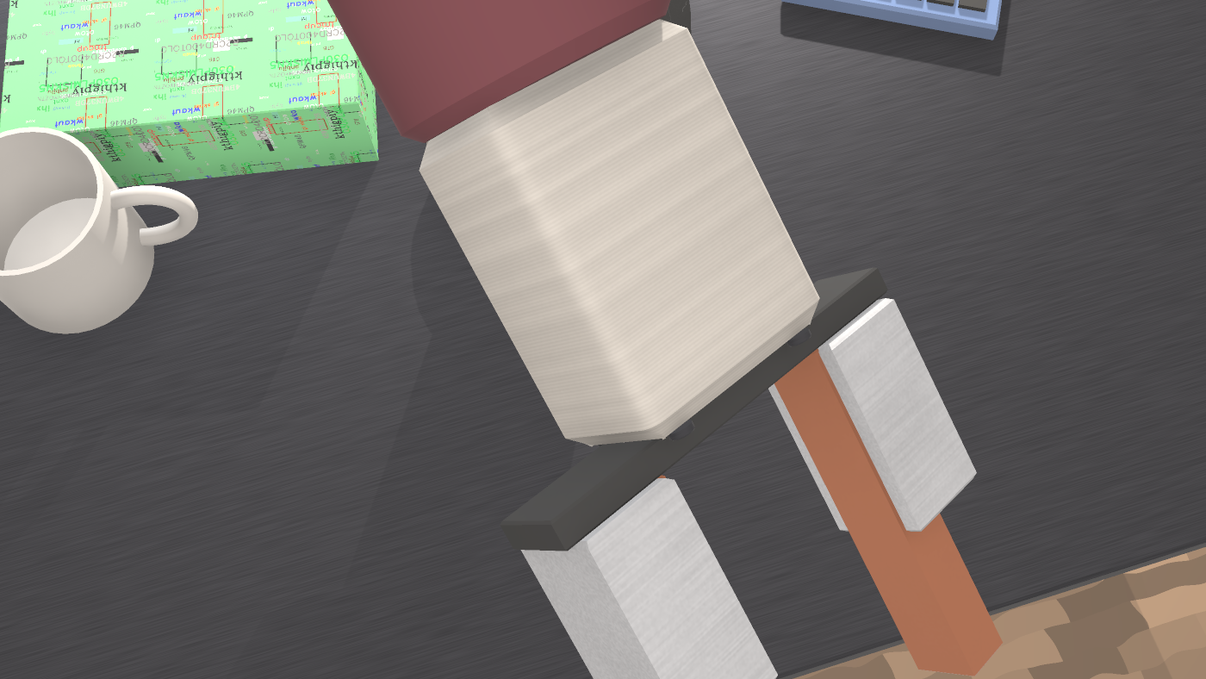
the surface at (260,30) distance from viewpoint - 69.6 cm
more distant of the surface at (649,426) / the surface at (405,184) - the surface at (405,184)
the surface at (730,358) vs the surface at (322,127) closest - the surface at (730,358)
